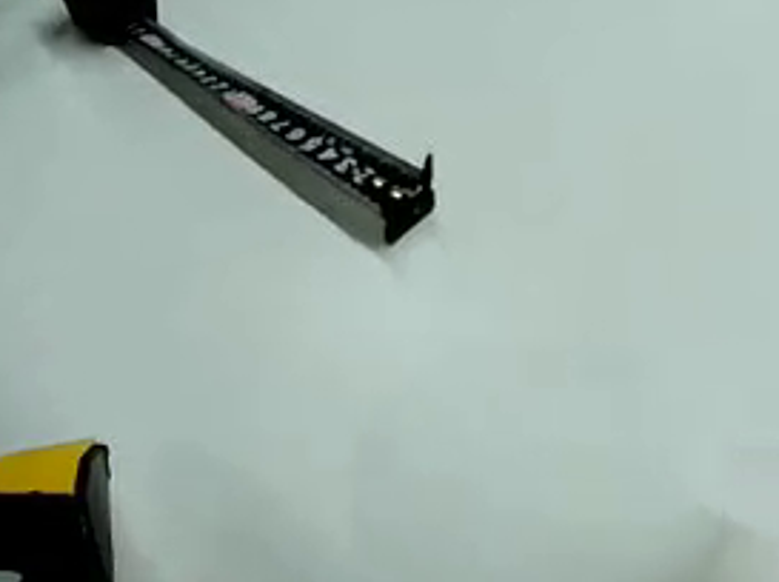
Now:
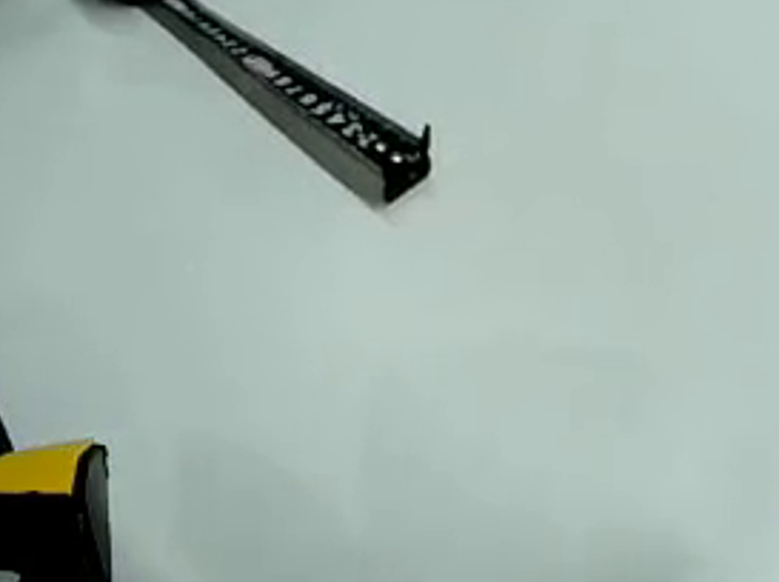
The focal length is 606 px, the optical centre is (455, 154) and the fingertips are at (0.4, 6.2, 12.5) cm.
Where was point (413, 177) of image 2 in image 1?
[416, 214]
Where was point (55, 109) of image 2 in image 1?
[29, 155]
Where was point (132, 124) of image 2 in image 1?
[109, 168]
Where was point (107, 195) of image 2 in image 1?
[83, 244]
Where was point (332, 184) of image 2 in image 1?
[327, 224]
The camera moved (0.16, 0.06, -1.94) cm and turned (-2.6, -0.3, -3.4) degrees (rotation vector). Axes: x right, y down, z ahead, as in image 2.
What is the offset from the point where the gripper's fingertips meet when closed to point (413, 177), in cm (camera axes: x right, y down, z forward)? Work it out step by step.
In image 1: (416, 214)
Lens distortion: small
With the camera's turn undone = (416, 214) rotated by (2.6, 0.3, 3.4) degrees = (417, 184)
Shift in y = 184 - 177 = 7 px, too small to triangulate
Depth ~ 23.0 cm
Right of the camera = (x - centre x) * depth / focal length = (413 - 455) * 23.0 / 606 = -1.6 cm
Down from the camera = (y - centre y) * depth / focal length = (177 - 154) * 23.0 / 606 = 0.9 cm
From the fingertips = (right, down, depth) - fingertips = (-1.6, 0.9, 23.0) - (0.4, 6.2, 12.5) = (-2.0, -5.3, 10.5) cm
Would closing now pinch that exact spot? no
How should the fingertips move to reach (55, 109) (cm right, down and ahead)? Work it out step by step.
In image 1: (29, 155)
Lens distortion: too large to triangulate
Depth ~ 25.4 cm
Right of the camera ~ -19.9 cm
Down from the camera ~ -2.3 cm
From the fingertips = (right, down, depth) - fingertips = (-19.9, -2.3, 25.4) - (0.4, 6.2, 12.5) = (-20.3, -8.5, 12.9) cm
Would closing now pinch that exact spot? no
